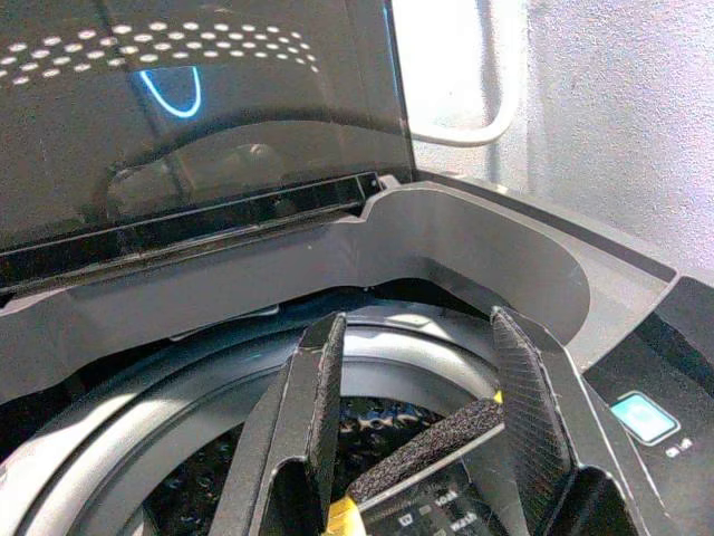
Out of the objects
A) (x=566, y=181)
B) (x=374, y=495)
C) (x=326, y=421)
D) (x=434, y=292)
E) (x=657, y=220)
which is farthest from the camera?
(x=566, y=181)

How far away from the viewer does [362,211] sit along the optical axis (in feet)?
1.426

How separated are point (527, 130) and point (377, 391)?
521 millimetres

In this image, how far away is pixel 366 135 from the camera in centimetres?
44.3

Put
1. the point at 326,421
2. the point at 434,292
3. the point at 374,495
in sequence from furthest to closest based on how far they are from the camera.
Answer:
the point at 434,292 → the point at 374,495 → the point at 326,421

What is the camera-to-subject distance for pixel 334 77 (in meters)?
0.419

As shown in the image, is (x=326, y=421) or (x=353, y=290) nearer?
(x=326, y=421)

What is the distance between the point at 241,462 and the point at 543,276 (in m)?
0.291

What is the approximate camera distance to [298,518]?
7.5cm

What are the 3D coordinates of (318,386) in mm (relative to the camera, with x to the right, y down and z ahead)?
(-7, 21, 81)

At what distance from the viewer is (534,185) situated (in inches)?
30.90

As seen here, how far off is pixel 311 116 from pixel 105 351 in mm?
274

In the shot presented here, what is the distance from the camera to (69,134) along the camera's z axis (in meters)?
0.352

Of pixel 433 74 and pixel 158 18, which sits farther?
pixel 433 74

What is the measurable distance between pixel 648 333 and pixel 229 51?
36.6 centimetres

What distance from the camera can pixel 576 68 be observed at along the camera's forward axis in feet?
2.180

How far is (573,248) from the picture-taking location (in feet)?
0.981

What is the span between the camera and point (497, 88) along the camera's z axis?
0.676 metres

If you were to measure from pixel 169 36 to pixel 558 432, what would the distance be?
0.401m

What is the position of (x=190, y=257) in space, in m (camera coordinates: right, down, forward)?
(-0.145, -0.009, 0.388)

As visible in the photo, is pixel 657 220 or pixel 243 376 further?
pixel 657 220

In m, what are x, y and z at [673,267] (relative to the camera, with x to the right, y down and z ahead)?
(0.163, 0.000, 0.235)

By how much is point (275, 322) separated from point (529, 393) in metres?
0.426
